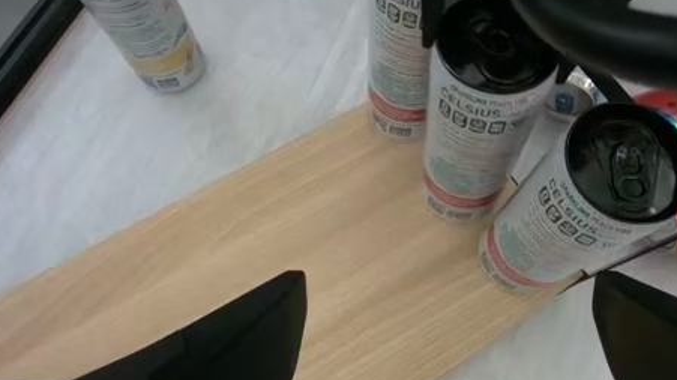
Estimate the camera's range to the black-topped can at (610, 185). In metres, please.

The camera is 0.19 metres from the black-topped can at (610, 185).

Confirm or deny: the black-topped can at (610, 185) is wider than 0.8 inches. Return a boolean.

true

